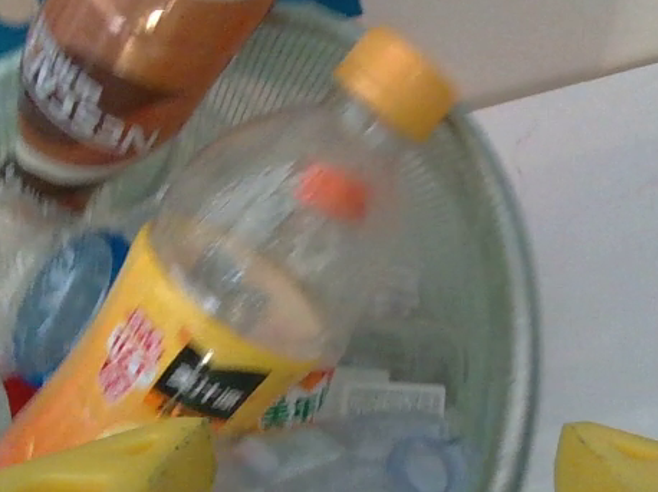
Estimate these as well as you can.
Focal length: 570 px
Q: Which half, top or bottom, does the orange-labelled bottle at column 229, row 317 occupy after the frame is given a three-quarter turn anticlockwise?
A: top
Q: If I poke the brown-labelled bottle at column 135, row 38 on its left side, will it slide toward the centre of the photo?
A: yes
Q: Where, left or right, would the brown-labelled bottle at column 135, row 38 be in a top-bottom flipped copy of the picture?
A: left
